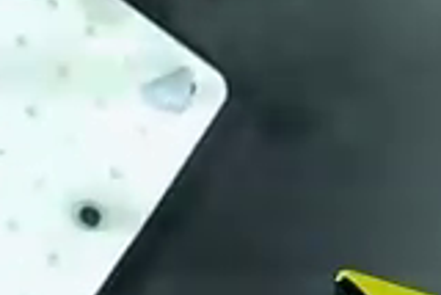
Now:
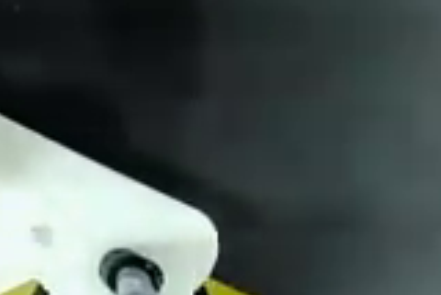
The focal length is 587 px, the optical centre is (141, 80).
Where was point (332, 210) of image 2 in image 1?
[297, 102]
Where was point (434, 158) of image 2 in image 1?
[370, 92]
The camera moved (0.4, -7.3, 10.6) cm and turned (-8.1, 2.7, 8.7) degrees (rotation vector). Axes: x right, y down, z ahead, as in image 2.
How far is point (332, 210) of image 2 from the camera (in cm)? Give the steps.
Same point in image 1: (297, 102)
Lens distortion: too large to triangulate
Depth: about 15.4 cm
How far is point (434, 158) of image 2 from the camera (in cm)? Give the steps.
Same point in image 1: (370, 92)
Lens distortion: too large to triangulate
Depth: about 16.6 cm
